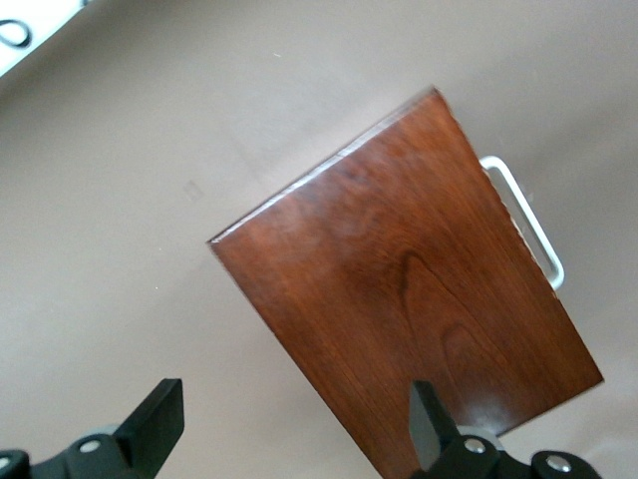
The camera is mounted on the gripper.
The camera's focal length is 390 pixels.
1. What's the z-distance of pixel (377,396) from the camera in meters?
0.403 m
2. Give the depth of pixel (96,229) relative to the camera. [meters]
0.595 m
3. Say whether pixel (349,388) is located less than 0.3 m from the camera that shot this. (yes/no)
No
4. Pixel (350,61) is how far from the camera in meters?
0.527 m
5. Estimate how far from the lens pixel (70,382) is. [meters]
0.657 m
6. Along the viewing direction, how far away is pixel (23,95) in meters?
0.555 m
7. Based on this photo, what's the distance between pixel (96,229) and pixel (350,61) in meters?
0.455 m
